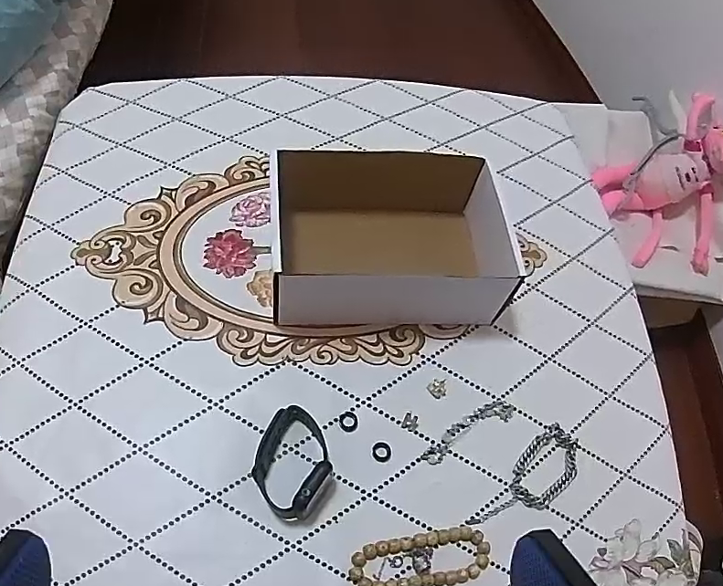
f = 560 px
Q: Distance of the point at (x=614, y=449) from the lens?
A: about 40.0 centimetres
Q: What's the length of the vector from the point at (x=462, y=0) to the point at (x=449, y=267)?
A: about 146.1 centimetres
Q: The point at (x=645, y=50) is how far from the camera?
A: about 103.6 centimetres
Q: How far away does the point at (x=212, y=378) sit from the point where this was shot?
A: about 38.2 centimetres
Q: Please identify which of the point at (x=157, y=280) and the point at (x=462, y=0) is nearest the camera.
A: the point at (x=157, y=280)
